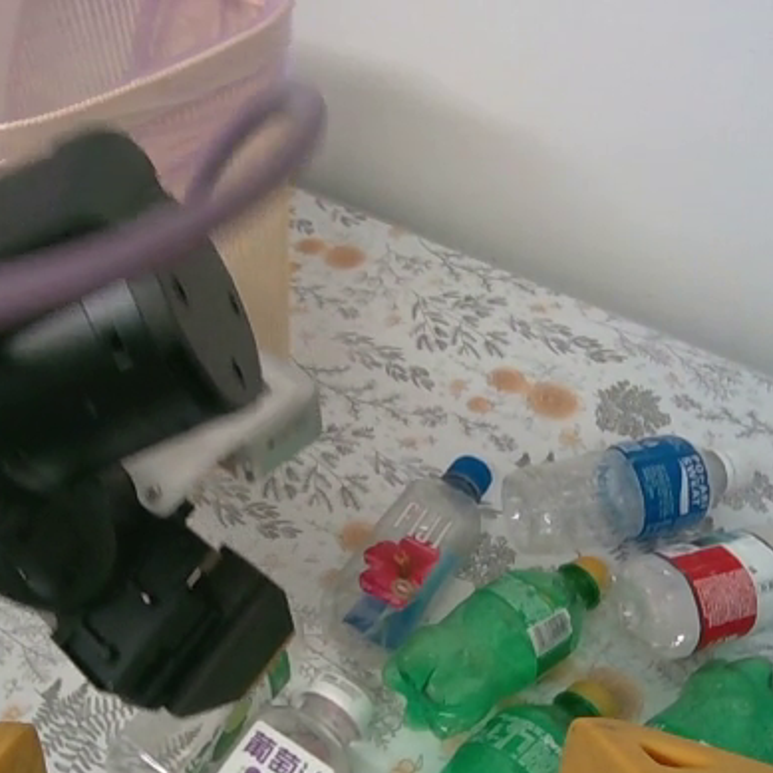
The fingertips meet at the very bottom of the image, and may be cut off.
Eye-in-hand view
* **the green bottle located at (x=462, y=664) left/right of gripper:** right
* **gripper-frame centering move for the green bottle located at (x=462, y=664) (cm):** 9 to the right, 21 down
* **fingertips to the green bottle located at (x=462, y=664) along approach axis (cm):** 27
